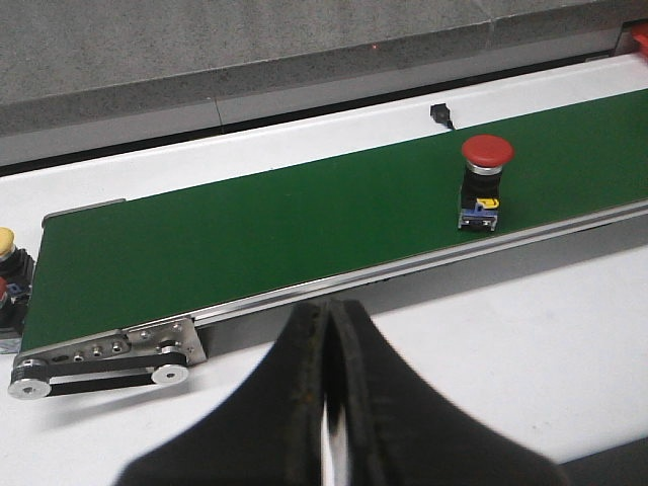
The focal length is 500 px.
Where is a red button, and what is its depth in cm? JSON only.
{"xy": [487, 151], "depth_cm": 39.1}
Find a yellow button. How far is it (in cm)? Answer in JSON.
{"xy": [5, 233], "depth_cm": 45.7}
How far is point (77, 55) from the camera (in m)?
0.642
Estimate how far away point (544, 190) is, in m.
0.450
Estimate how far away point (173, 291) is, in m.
0.403
